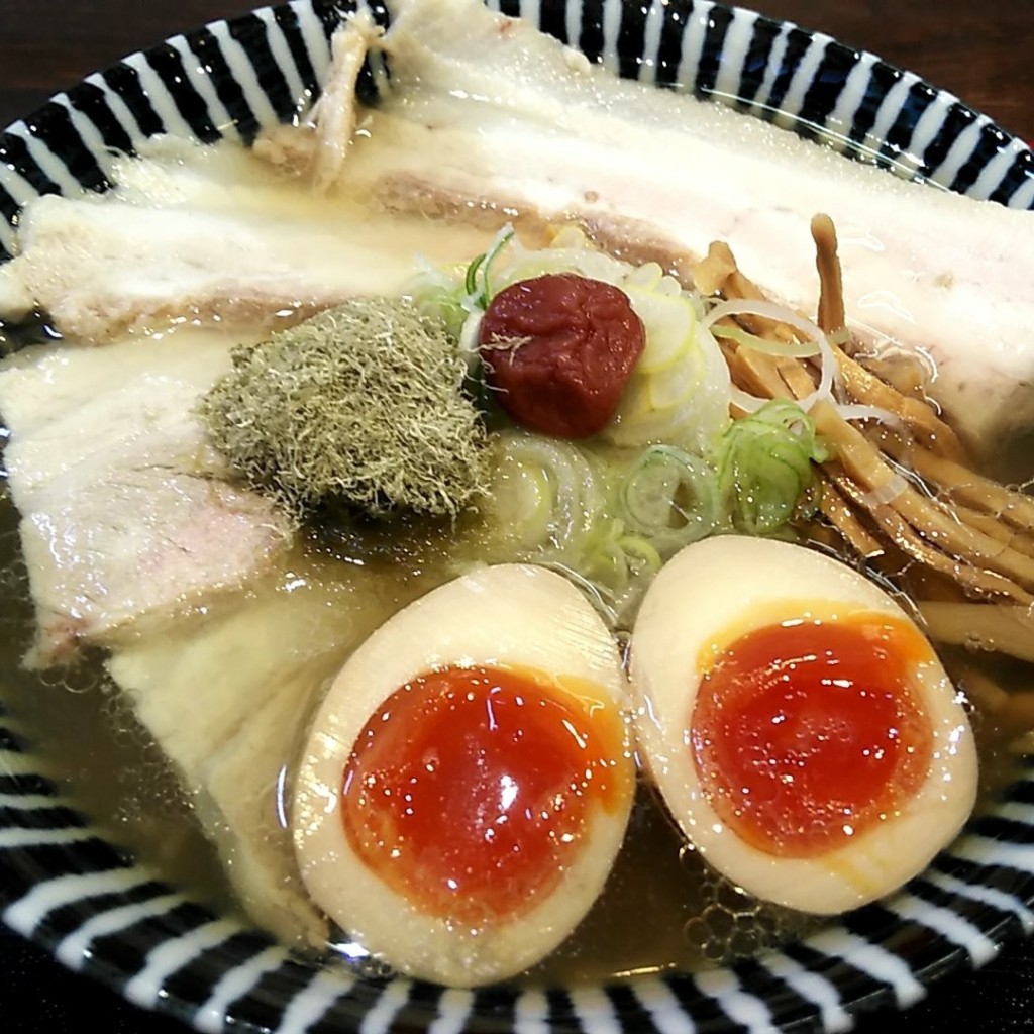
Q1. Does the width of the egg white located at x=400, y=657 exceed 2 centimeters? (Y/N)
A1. Y.

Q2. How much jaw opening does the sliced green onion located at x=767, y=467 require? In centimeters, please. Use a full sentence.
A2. The physical width of the sliced green onion located at x=767, y=467 comes out to 1.4 centimeters.

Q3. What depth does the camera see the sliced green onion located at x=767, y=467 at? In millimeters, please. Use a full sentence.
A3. The z-distance from the camera to the sliced green onion located at x=767, y=467 is 221 millimeters.

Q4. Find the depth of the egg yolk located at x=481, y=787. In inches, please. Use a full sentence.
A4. Seen from the camera, the egg yolk located at x=481, y=787 lies at a depth of 7.4 inches.

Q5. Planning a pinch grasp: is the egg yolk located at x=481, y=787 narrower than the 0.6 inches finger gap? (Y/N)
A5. N.

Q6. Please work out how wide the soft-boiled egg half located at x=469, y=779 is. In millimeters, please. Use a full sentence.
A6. The soft-boiled egg half located at x=469, y=779 is roughly 41 millimeters across.

